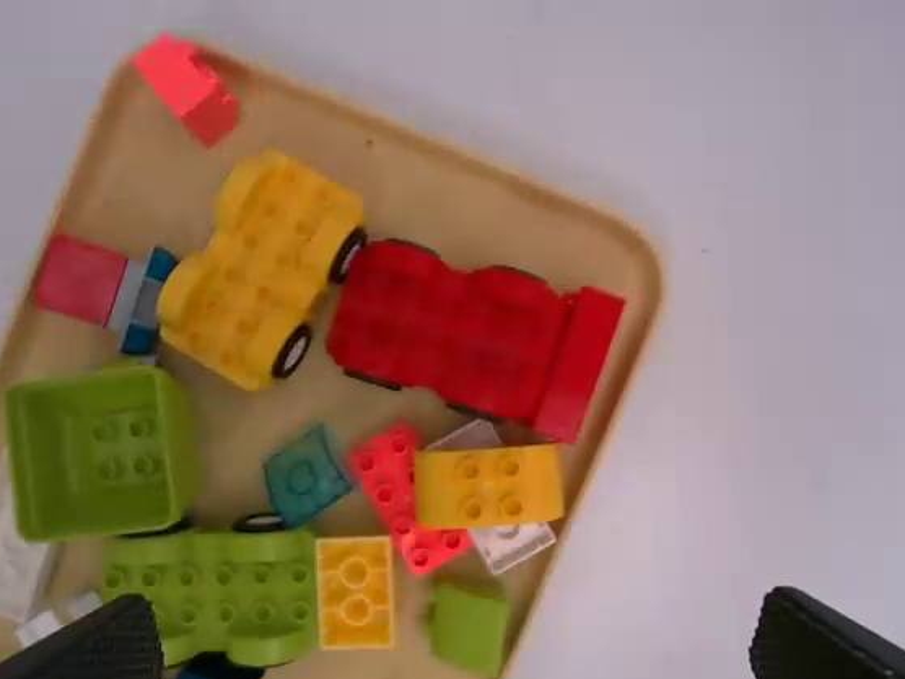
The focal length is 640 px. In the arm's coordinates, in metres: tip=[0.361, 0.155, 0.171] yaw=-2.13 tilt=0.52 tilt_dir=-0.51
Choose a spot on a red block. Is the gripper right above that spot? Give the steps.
Red block: pixel (171, 65)
Where the gripper would land: (467, 507)
Offset right in the picture ≈ -0.123 m
Offset up in the picture ≈ 0.183 m
Picture right, in the arm's axes = (cos(yaw), sin(yaw)) = (cos(-2.13), sin(-2.13)) = (-0.531, -0.848)
Picture up, in the arm's axes = (-sin(yaw), cos(yaw)) = (0.848, -0.531)
Move = offset right · picture right + offset up · picture up = -0.123 · (-0.531, -0.848) + 0.183 · (0.848, -0.531) = (0.220, 0.007) m
Goal = tip + move = (0.361, 0.155) + (0.220, 0.007) = (0.581, 0.162) m
Distance to move = √(0.220² + 0.007²) = 0.220 m
Lined up (within 0.02 m)? 0.220 ≥ 0.02, so no
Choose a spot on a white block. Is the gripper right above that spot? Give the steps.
White block: pixel (8, 569)
Where the gripper would land: (467, 507)
Offset right in the picture ≈ -0.207 m
Offset up in the picture ≈ -0.031 m
Picture right, in the arm's axes = (cos(yaw), sin(yaw)) = (cos(-2.13), sin(-2.13)) = (-0.531, -0.848)
Picture up, in the arm's axes = (-sin(yaw), cos(yaw)) = (0.848, -0.531)
Move = offset right · picture right + offset up · picture up = -0.207 · (-0.531, -0.848) + (-0.031) · (0.848, -0.531) = (0.084, 0.192) m
Goal = tip + move = (0.361, 0.155) + (0.084, 0.192) = (0.445, 0.347) m
Distance to move = √(0.084² + 0.192²) = 0.210 m
Lined up (within 0.02 m)? 0.210 ≥ 0.02, so no
